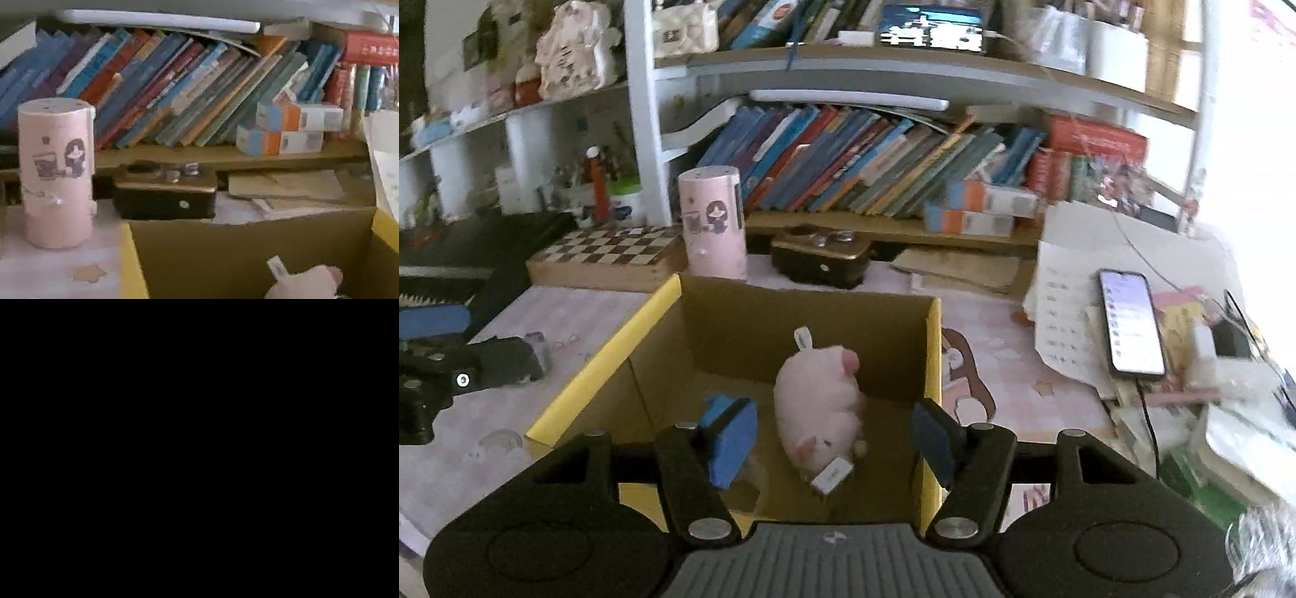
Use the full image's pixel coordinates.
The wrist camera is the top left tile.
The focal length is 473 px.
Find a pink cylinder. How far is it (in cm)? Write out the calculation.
Position in the image: (56, 174)
Edges: (19, 173), (93, 173)
Size in pixels = 93 - 19 = 74 px
Actual size ≈ 8.3 cm
Depth = focal length * actual size / size in pixels = 473 * 8.3 / 74 = 53.1 cm
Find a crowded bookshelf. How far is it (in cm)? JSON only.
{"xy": [189, 84], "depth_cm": 72.7}
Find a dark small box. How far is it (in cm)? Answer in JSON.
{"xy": [163, 193], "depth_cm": 58.4}
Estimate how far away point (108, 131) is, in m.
0.719
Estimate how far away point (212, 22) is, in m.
0.675
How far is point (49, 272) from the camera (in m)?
0.483
